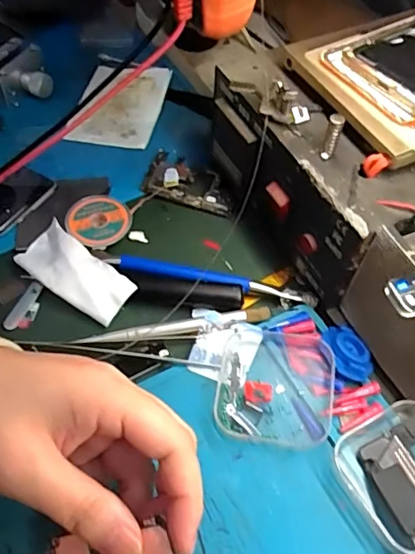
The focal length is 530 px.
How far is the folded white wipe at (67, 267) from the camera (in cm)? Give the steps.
Edge pixels: (34, 240), (119, 310)
Actual span across the view ≈ 7.4 cm
Span in the image = sqrt((119 - 34)^2 + (310 - 240)^2) = 110 px
Distance = focal length * actual span / span in the image = 530 * 7.4 / 110 = 35.7 cm
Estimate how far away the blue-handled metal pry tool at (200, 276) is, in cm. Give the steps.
Edge pixels: (98, 257), (294, 294)
Actual span across the view ≈ 13.4 cm
Span in the image = sqrt((294 - 98)^2 + (294 - 257)^2) = 199 px
Distance = focal length * actual span / span in the image = 530 * 13.4 / 199 = 35.7 cm
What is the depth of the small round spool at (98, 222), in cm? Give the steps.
Edge pixels: (64, 222), (132, 222)
Actual span across the view ≈ 4.9 cm
Span in the image = 132 - 64 = 68 px
Distance = focal length * actual span / span in the image = 530 * 4.9 / 68 = 38.2 cm
